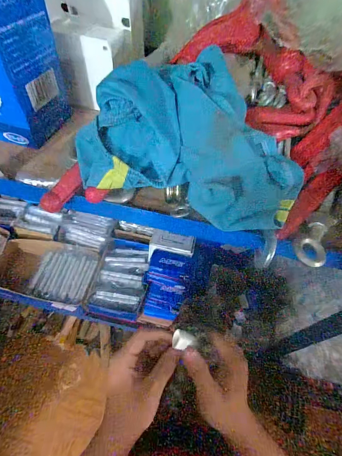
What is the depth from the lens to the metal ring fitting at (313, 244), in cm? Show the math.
Edge pixels: (314, 222), (314, 267)
Real size parallel to the image plane ≈ 4.7 cm
Size in pixels = 267 - 222 = 45 px
Focal length ≈ 250 px
Depth = focal length × real size / size in pixels = 250 × 4.7 / 45 = 26.1 cm
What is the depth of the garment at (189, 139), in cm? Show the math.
Edge pixels: (78, 169), (302, 169)
Real size parallel to the image plane ≈ 24.2 cm
Size in pixels = 302 - 78 = 224 px
Depth = focal length × real size / size in pixels = 250 × 24.2 / 224 = 27.0 cm
